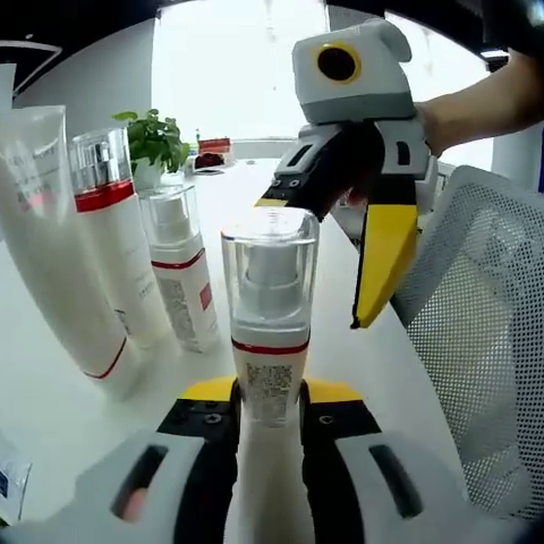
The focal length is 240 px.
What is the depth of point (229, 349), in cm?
18.1
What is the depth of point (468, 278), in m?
0.157
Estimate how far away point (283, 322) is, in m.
0.071
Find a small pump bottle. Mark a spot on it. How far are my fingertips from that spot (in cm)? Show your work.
Where the fingertips would meet: pixel (258, 363), depth ≈ 12.4 cm
Small pump bottle: pixel (272, 246), depth ≈ 5.9 cm
Ahead = object depth − fingertip depth = 5.9 − 12.4 = -6.5 cm
Right of the fingertips ≈ 0.5 cm
Down from the fingertips ≈ -5.6 cm
Straight-line distance = √(ahead² + right² + down²) = √((-6.5)² + 0.5² + (-5.6)²) = 8.6 cm
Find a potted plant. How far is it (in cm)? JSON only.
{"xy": [159, 152], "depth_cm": 73.3}
